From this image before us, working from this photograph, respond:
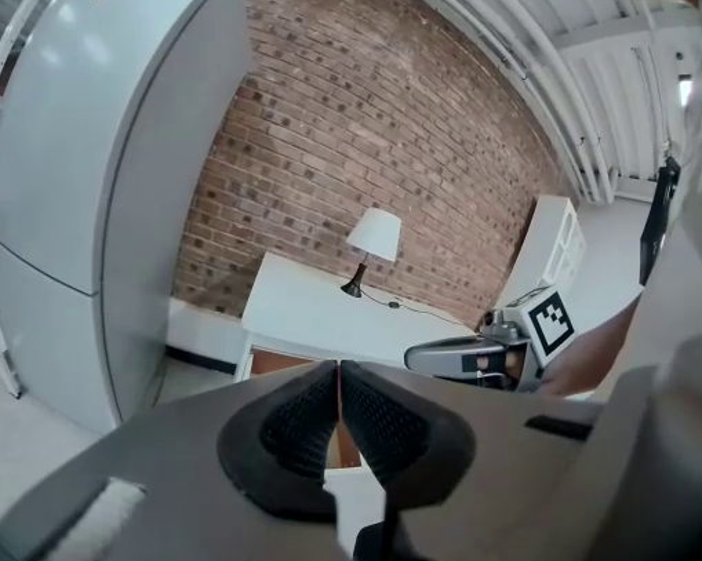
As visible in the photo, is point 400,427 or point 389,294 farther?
point 389,294

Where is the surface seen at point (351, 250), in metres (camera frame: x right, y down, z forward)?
(0.001, -0.155, 1.054)

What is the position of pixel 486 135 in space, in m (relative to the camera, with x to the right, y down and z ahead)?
(0.919, -0.932, 1.065)

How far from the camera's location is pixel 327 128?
79.4 cm

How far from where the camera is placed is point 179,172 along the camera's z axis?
0.493m

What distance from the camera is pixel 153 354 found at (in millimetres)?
703

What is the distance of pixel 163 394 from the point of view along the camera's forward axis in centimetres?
69.8

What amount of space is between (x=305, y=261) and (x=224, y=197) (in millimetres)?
481

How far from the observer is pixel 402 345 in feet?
2.118

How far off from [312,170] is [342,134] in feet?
0.744

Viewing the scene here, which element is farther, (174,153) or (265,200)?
(265,200)

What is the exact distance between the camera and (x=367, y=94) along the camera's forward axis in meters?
0.778

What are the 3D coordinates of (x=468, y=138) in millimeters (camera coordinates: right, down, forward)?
(744, -857, 1032)

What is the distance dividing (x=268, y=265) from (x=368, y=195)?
0.590m

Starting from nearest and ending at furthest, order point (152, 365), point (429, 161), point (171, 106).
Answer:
1. point (171, 106)
2. point (152, 365)
3. point (429, 161)

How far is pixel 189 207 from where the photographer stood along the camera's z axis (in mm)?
730

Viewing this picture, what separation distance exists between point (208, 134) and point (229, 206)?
316 mm

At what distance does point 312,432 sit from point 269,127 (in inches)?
40.08

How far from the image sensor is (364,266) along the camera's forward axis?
879 millimetres

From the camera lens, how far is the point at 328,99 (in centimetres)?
74.1

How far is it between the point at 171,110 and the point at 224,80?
29.8 centimetres

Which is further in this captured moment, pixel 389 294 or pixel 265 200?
pixel 389 294

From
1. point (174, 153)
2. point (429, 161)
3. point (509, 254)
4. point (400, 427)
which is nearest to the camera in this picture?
point (400, 427)
